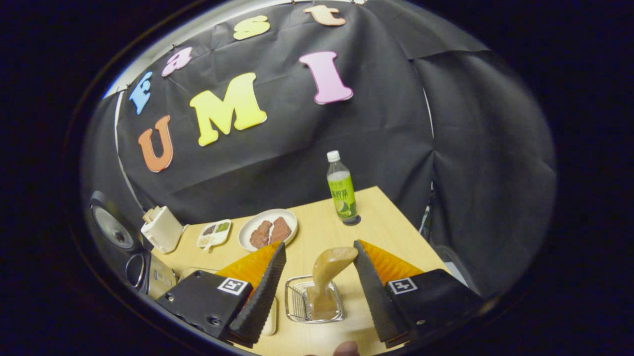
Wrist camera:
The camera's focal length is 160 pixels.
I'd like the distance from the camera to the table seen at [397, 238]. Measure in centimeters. About 33.0cm.
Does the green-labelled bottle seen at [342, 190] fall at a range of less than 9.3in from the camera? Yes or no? No.
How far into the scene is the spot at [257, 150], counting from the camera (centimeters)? About 64.7cm.
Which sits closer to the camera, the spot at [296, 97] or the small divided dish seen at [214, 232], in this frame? The small divided dish seen at [214, 232].
